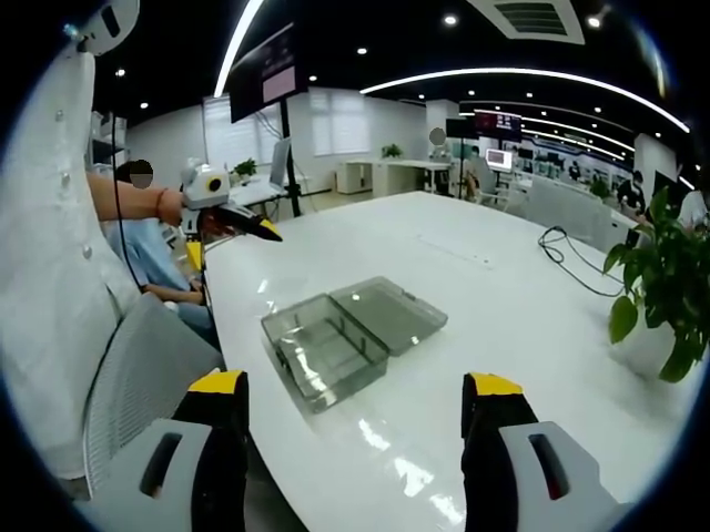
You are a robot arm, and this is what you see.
What distance separates pixel (378, 180) from the camera?
roughly 3.941 metres
how far away is pixel (282, 428) from the camera in this shot
roughly 0.218 metres
how about pixel (262, 403), is it farther than 0.1 metres from the camera
yes
